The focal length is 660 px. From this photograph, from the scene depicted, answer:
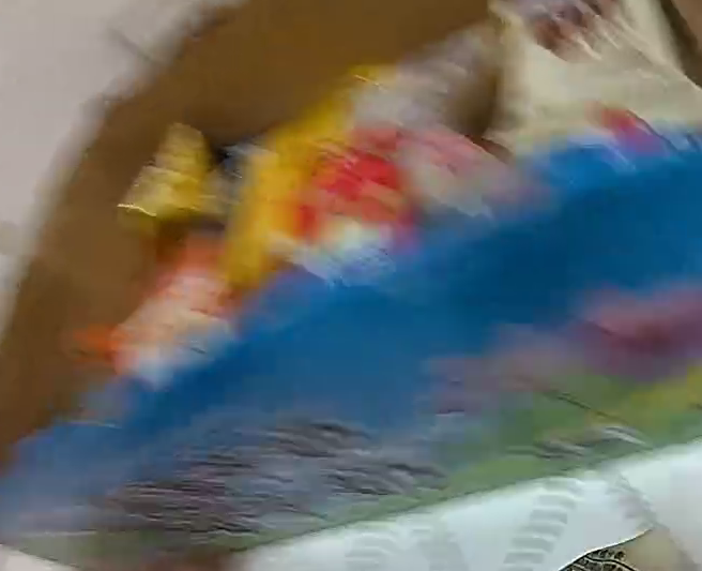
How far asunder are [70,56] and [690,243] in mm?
1630

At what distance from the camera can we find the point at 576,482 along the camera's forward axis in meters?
0.165

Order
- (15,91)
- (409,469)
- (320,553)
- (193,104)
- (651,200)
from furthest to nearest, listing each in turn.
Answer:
1. (15,91)
2. (193,104)
3. (320,553)
4. (409,469)
5. (651,200)

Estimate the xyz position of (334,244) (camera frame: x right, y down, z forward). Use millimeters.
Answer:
(-6, -14, 235)

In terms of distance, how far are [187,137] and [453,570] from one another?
0.882 ft

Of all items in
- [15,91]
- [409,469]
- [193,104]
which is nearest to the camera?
[409,469]

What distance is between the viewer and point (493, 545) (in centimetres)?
17.3

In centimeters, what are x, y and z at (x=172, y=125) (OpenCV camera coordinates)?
(-10.3, -9.4, 36.2)

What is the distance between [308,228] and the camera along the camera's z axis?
0.827 feet

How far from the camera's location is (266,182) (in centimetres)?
30.4

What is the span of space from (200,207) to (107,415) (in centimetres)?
20.1

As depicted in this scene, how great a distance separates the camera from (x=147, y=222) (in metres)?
0.345

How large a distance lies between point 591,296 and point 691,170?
0.031m

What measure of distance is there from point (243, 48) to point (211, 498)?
225 millimetres

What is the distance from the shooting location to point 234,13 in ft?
1.015

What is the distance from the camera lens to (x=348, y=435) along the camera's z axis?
6.11 inches

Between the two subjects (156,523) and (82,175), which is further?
(82,175)

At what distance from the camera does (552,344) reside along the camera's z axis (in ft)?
0.393

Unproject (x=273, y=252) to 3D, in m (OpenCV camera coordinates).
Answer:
(-0.031, -0.014, 0.267)

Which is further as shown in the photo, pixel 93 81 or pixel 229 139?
pixel 93 81

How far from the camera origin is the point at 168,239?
34.6cm

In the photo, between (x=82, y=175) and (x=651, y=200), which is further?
(x=82, y=175)
